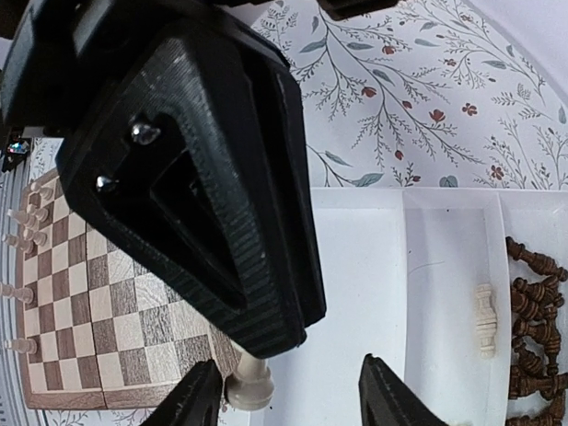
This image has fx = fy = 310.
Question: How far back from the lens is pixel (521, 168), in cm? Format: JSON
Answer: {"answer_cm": 24}

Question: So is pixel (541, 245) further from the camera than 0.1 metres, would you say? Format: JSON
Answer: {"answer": true}

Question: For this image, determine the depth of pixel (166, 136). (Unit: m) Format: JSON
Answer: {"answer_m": 0.07}

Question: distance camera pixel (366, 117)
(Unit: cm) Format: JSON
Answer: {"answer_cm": 29}

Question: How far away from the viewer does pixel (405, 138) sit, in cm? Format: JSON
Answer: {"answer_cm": 27}

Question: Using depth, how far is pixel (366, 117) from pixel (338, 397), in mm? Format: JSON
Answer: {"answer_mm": 250}

